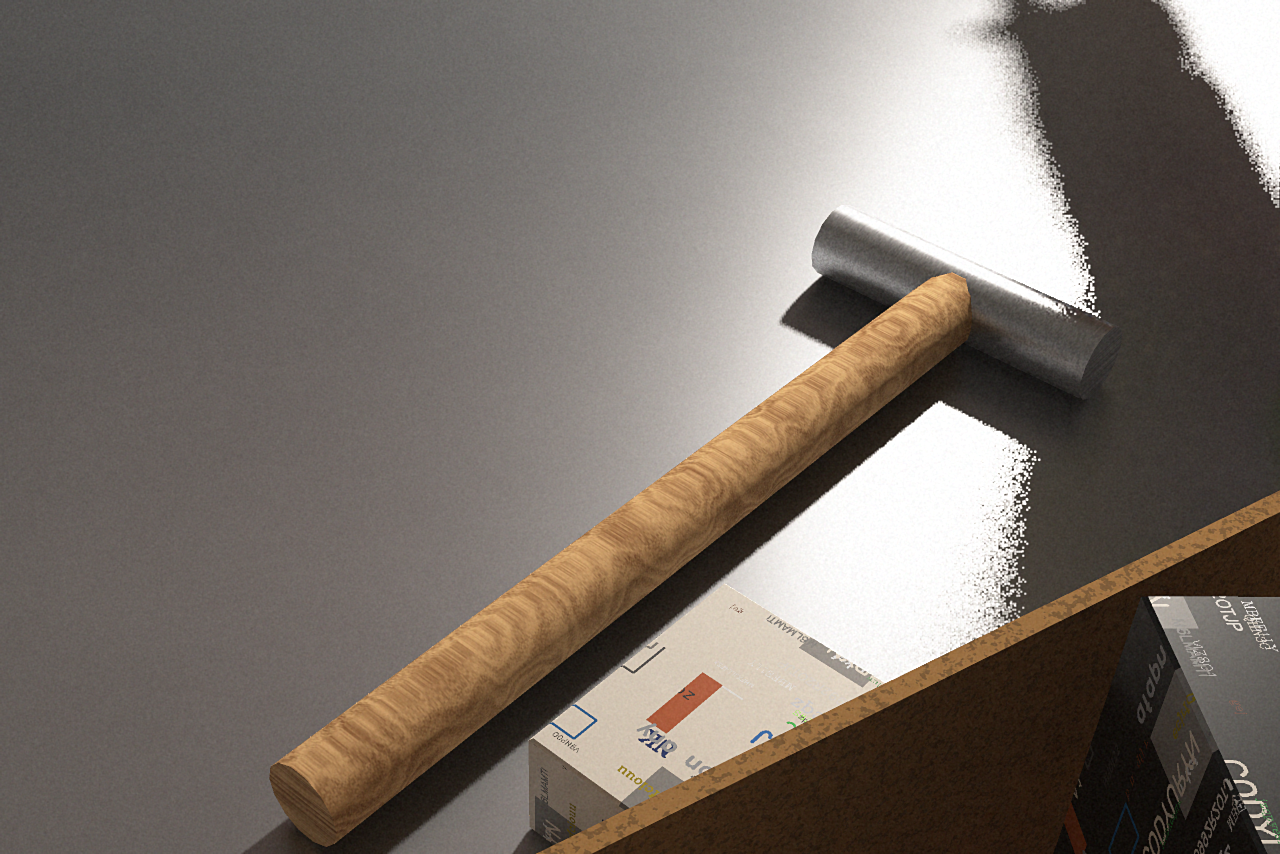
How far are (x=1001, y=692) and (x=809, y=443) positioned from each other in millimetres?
205

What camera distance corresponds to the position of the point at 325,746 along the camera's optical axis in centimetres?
44.2

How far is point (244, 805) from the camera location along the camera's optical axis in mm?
459

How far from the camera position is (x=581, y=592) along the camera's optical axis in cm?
49.0

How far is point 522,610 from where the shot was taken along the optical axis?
481mm

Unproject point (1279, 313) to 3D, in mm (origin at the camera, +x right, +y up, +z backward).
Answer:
(231, 41, -647)

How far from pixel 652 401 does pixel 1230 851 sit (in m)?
0.34

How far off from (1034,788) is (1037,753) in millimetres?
13

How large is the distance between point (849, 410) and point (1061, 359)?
80mm

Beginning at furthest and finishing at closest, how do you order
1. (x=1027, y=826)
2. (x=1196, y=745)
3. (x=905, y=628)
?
1. (x=905, y=628)
2. (x=1027, y=826)
3. (x=1196, y=745)

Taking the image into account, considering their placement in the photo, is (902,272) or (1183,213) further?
(1183,213)

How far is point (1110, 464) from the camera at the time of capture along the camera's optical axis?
1.892 feet

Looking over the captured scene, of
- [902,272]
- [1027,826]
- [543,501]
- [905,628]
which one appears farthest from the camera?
[902,272]

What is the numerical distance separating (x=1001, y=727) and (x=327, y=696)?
0.667 feet

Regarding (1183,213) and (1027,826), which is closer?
(1027,826)

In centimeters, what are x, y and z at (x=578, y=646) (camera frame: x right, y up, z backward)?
(-1.7, -6.0, -49.3)

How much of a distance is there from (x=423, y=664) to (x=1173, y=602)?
0.22 metres

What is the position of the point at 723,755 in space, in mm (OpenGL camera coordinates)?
(20, -79, -432)

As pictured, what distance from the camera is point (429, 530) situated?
54.2cm

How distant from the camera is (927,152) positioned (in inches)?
28.66

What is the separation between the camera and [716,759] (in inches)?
16.96

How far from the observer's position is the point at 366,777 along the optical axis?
0.44 metres
